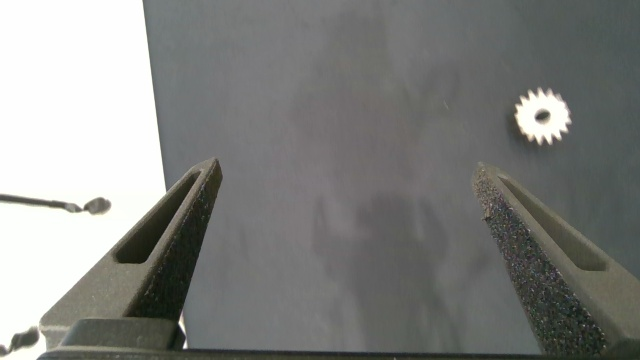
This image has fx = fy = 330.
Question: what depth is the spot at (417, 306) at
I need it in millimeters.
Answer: Roughly 328 millimeters.

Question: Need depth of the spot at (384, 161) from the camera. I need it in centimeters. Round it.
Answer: About 34 centimeters.

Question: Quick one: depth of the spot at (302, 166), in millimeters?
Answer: Roughly 354 millimeters.

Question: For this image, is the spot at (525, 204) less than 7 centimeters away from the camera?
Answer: Nope

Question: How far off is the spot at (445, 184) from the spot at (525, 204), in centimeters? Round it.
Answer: Approximately 23 centimeters.

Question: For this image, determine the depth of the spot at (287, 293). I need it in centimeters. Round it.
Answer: It's about 36 centimeters away.

